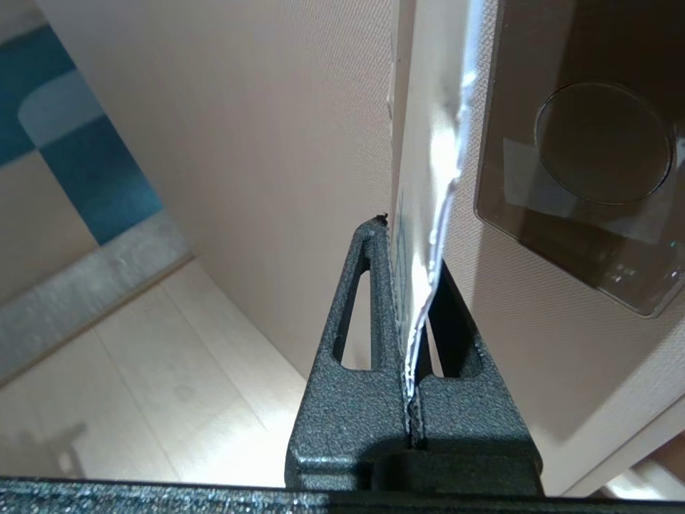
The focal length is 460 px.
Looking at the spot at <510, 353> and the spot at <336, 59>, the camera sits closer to the spot at <336, 59>.
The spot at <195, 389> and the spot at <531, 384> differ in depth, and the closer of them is the spot at <531, 384>.
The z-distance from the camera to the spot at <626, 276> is 13 cm.
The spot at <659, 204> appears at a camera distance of 11 cm.
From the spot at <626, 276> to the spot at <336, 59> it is 14 cm.
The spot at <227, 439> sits 100 cm from the camera.
